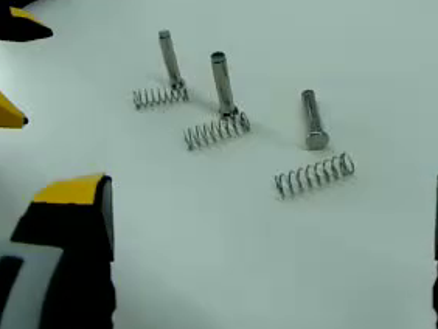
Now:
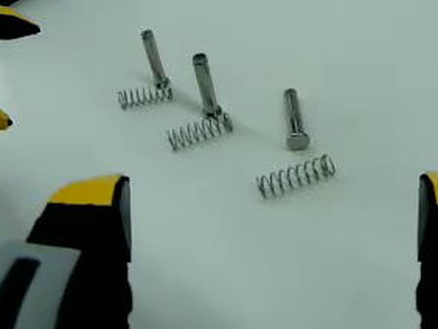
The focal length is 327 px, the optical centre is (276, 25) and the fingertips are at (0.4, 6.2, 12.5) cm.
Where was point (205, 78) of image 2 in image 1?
[223, 77]
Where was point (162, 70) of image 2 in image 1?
[177, 71]
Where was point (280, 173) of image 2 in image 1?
[299, 171]
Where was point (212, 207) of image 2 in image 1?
[228, 205]
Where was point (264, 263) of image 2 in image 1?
[282, 262]
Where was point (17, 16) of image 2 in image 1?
[30, 18]
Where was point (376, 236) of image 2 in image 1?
[394, 235]
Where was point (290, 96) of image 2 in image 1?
[307, 97]
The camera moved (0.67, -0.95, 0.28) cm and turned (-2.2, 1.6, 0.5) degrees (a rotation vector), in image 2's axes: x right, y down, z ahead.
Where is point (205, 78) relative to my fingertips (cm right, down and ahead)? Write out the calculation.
Same point in image 1: (223, 77)
Lens distortion: small
With the camera's turn undone = (223, 77) rotated by (2.2, -1.6, -0.5) degrees = (214, 65)
Disparity in y = 65 - 78 = -13 px
Pixels from centre = 65 - 25 = 40 px
Depth = (focal length · move down - pixels from centre · move ahead) / disparity = (327 · (-0.95) - 40 · 0.28) / (-13) = (-310.65 - 11.2) / (-13) = -321.85 / (-13) = 24.8 cm
Right of the camera = (x - centre x) · depth / focal length = (205 - 276) · 24.8 / 327 = -5.4 cm
Down from the camera = (y - centre y) · depth / focal length = (78 - 25) · 24.8 / 327 = 4.0 cm
Offset = (right, down, depth) - fingertips = (-5.4, 4.0, 24.8) - (0.4, 6.2, 12.5) = (-5.8, -2.2, 12.3) cm
Is that point where the fingertips would close? no
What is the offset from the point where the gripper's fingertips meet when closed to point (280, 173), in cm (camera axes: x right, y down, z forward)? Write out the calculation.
Same point in image 1: (299, 171)
Lens distortion: large, but it mostly cancels out here
With the camera's turn undone = (299, 171) rotated by (2.2, -1.6, -0.5) degrees = (291, 156)
Disparity in y = 156 - 173 = -17 px
Pixels from centre = 156 - 25 = 131 px
Depth = (focal length · move down - pixels from centre · move ahead) / disparity = (327 · (-0.95) - 131 · 0.28) / (-17) = (-310.65 - 36.68) / (-17) = -347.33 / (-17) = 20.4 cm
Right of the camera ≈ 0.3 cm
Down from the camera ≈ 10.0 cm
Offset = (right, down, depth) - fingertips = (0.3, 10.0, 20.4) - (0.4, 6.2, 12.5) = (-0.1, 3.8, 7.9) cm
Is that point where the fingertips would close? no
